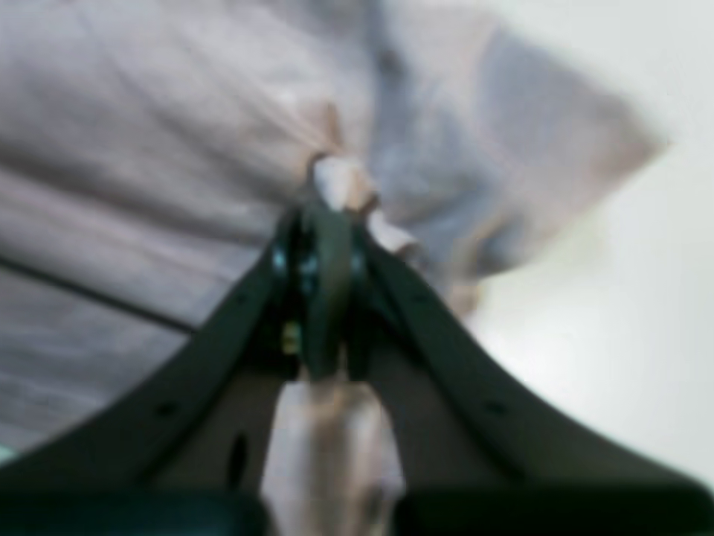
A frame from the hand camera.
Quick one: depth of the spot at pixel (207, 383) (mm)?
62 mm
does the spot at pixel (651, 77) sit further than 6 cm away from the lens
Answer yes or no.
Yes
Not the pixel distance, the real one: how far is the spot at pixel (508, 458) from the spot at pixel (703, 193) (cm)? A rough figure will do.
16 cm
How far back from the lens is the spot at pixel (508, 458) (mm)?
52 mm
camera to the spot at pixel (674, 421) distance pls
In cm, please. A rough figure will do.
17 cm
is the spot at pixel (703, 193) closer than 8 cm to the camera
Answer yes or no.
No
